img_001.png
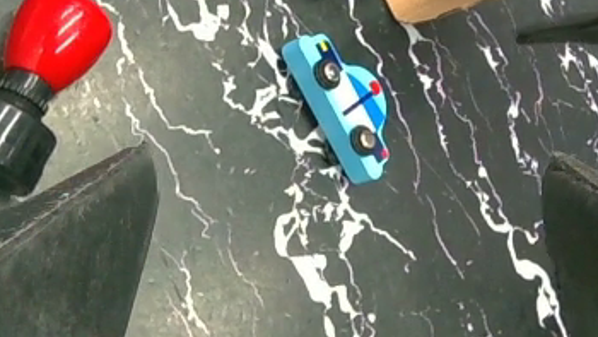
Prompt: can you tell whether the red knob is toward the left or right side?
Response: left

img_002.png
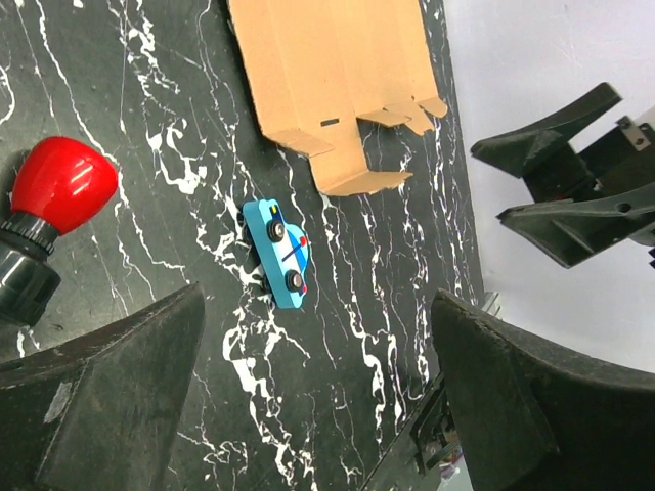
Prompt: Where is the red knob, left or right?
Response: left

